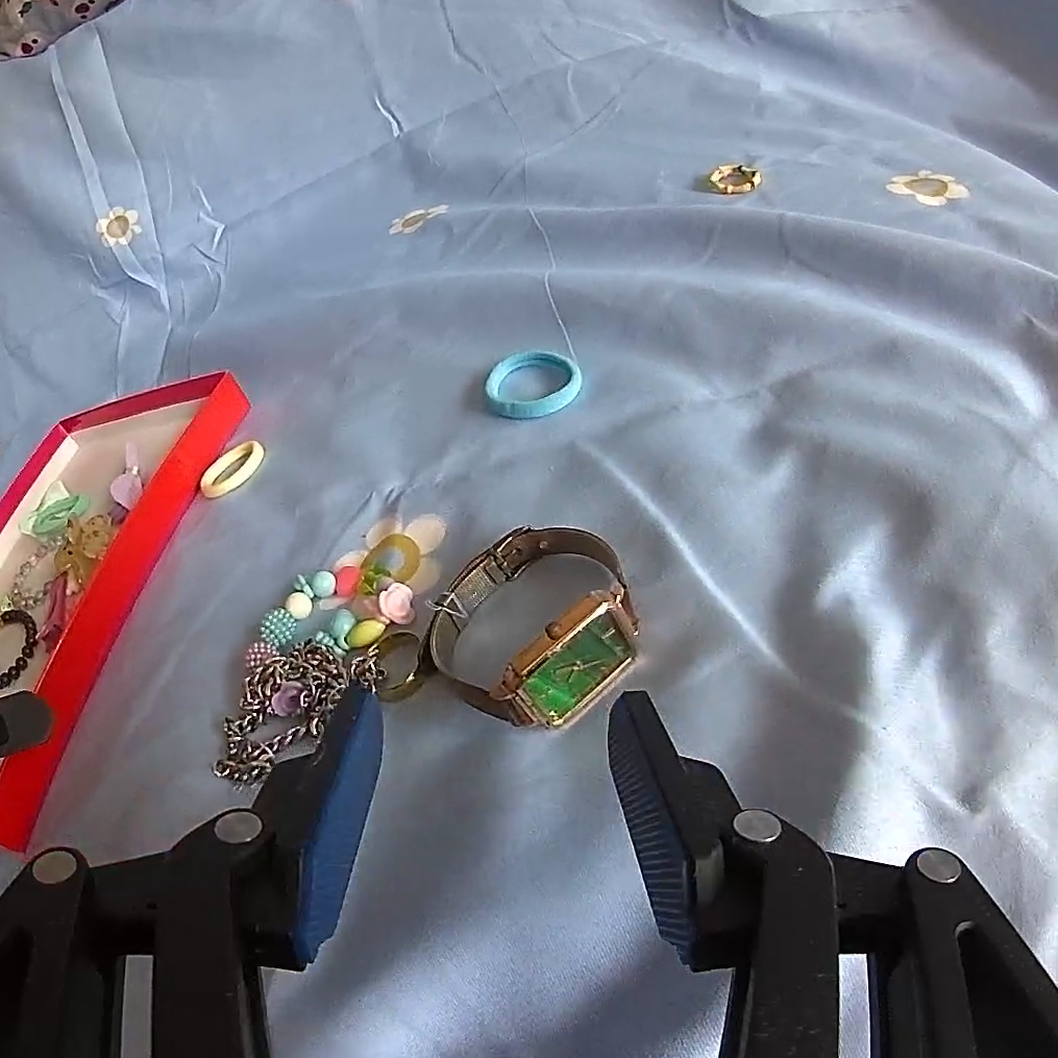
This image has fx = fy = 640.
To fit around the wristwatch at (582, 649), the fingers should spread six centimetres.
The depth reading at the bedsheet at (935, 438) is fifteen centimetres.
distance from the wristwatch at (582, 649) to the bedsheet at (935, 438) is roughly twelve centimetres
